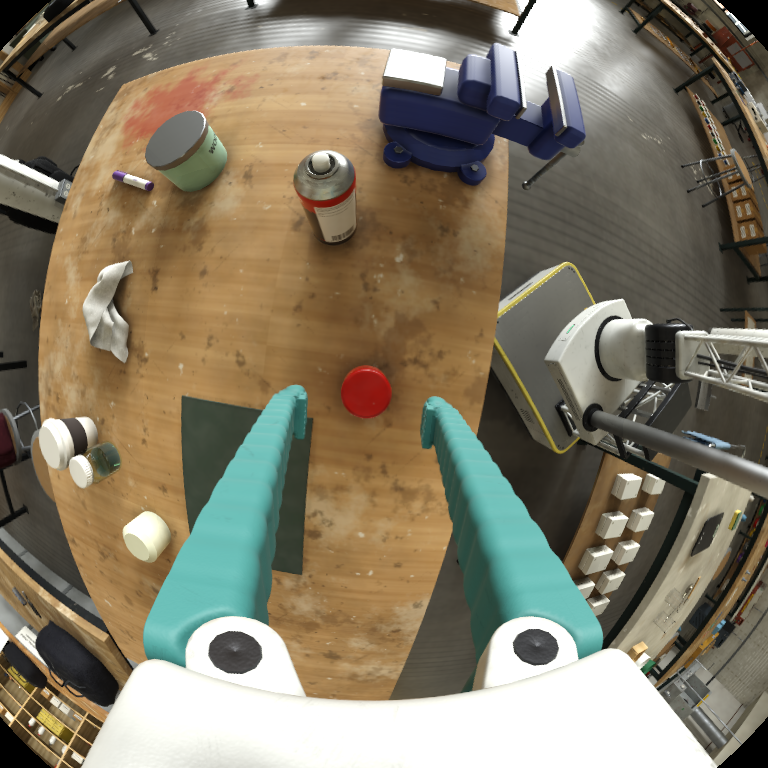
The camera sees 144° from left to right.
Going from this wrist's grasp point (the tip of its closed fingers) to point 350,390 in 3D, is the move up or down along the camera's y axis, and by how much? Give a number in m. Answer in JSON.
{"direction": "up", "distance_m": 0.023}

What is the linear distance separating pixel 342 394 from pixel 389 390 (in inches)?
2.32

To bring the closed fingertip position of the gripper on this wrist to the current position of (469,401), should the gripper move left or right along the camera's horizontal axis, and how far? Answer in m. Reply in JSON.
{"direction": "right", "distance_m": 0.147}

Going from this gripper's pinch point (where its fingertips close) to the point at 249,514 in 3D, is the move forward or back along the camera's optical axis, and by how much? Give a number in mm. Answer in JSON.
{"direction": "back", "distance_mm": 219}

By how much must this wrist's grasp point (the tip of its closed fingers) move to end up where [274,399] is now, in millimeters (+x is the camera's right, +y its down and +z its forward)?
(-75, -18, -48)

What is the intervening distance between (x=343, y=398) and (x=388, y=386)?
0.058 m

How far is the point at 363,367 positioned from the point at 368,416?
6.4cm

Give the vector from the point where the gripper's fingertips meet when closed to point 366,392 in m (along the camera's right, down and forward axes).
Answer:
(-0.003, -0.021, 0.079)

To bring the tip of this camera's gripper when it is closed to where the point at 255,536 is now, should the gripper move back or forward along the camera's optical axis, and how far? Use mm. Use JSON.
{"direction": "back", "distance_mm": 226}

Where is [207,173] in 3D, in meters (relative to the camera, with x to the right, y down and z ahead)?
(-0.276, -0.329, 0.343)

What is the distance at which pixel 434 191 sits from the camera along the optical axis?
0.401 meters

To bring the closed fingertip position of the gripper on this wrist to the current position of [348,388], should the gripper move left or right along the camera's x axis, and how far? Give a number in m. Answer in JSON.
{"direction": "left", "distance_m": 0.025}

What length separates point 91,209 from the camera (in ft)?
1.127

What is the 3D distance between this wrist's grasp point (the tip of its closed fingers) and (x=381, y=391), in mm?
85

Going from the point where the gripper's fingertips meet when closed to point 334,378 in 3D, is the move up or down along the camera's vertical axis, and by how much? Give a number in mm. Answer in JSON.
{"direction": "up", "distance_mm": 39}

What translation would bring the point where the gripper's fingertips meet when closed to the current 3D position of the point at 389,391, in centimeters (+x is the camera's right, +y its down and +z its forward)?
(2.6, -2.2, 8.2)

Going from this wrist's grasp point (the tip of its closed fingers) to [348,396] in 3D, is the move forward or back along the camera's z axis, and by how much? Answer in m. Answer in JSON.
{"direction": "forward", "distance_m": 0.078}

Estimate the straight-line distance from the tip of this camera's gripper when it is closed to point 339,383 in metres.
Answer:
0.138

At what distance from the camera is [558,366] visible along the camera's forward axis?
765 millimetres

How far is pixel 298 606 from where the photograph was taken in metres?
0.475
